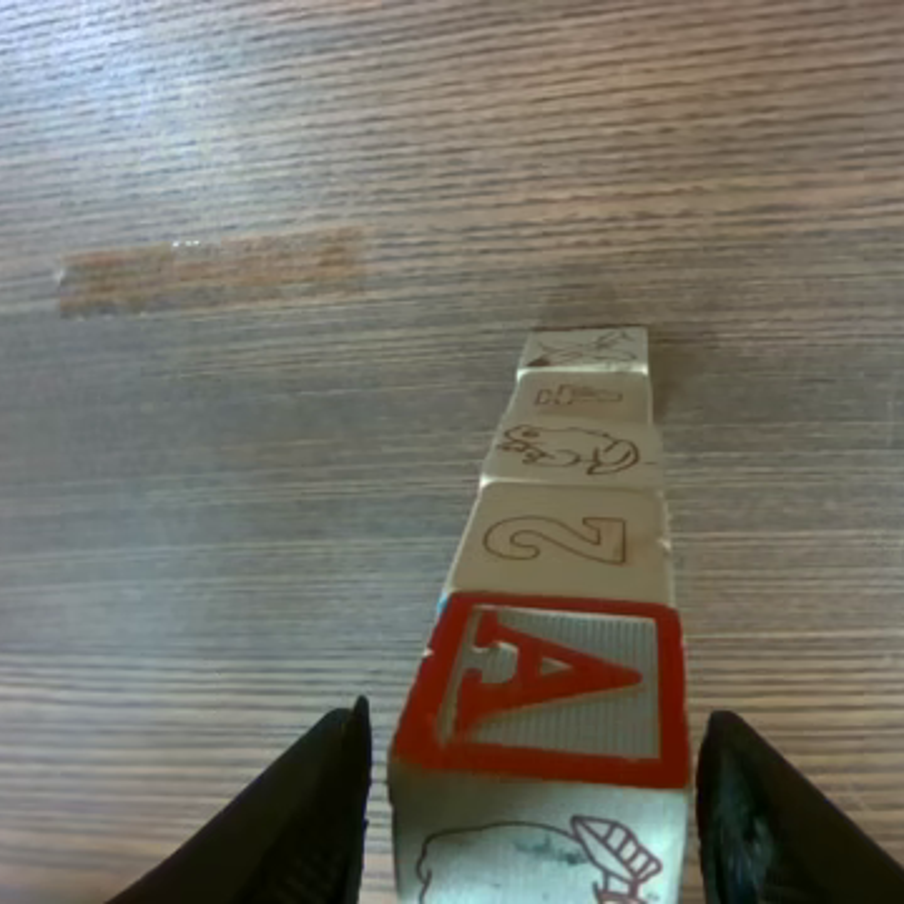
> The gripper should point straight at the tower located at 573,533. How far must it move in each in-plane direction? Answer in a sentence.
Go 0.01 metres right and 0.01 metres up.
